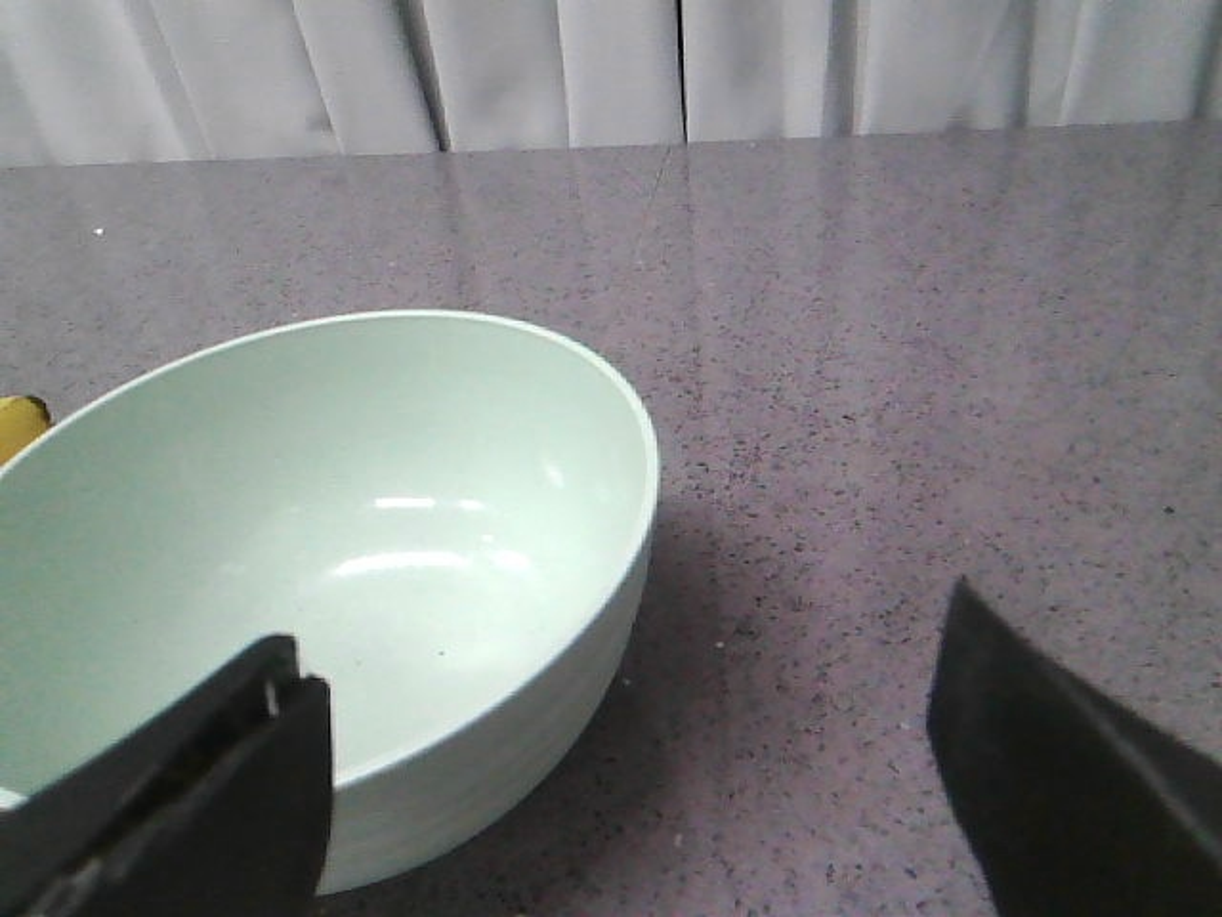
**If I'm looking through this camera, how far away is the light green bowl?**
Around 0.35 m.

